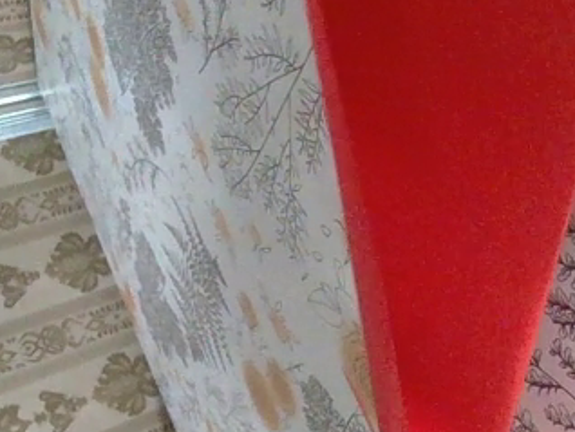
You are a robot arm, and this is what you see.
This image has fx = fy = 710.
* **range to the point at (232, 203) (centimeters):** 31.3
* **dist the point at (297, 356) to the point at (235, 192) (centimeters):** 7.4
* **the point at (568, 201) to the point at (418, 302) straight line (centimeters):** 3.5
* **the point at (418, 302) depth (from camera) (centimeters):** 13.5
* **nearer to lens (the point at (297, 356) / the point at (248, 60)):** point at (248, 60)
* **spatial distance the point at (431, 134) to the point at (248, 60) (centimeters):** 13.1
